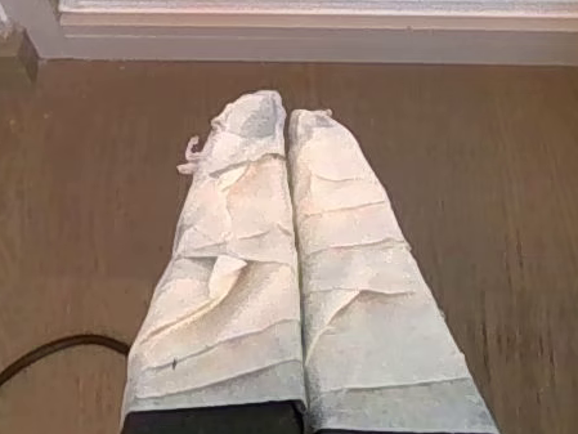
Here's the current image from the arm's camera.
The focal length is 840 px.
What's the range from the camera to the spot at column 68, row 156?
~78.5 centimetres.
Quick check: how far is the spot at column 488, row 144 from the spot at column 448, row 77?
~7.8 centimetres.
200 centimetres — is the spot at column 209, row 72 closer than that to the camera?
Yep.
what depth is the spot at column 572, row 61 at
~83.4 centimetres.
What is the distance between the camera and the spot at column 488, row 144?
~80.7 centimetres.
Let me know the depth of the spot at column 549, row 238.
~77.4 centimetres.
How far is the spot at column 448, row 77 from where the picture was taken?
~83.1 centimetres.
